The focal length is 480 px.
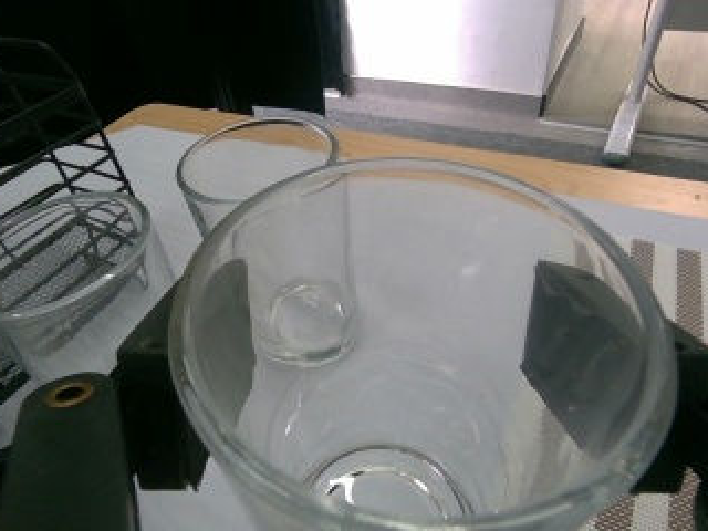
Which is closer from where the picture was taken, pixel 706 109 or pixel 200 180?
pixel 200 180

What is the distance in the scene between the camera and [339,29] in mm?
1799

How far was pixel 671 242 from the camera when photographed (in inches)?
10.94

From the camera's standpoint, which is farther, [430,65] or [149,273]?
[430,65]

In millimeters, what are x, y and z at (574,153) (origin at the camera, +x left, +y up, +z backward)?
(-668, 340, -1467)

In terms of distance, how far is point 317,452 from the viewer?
15.0cm

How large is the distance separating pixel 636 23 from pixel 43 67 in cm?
228.5

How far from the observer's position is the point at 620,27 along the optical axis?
208.9 centimetres

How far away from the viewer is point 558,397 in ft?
0.31

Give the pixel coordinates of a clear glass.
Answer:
(432,222)

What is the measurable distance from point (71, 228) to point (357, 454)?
0.434 feet

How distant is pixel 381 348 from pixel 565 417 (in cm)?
6.6

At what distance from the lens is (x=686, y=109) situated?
156.5 cm

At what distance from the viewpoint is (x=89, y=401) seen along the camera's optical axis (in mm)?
63

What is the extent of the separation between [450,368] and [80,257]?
0.467ft

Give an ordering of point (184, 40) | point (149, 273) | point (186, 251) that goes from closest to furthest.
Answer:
point (149, 273), point (186, 251), point (184, 40)

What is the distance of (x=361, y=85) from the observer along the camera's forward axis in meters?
1.90

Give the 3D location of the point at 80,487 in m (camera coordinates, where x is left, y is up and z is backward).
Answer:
(0.029, -0.023, -0.050)
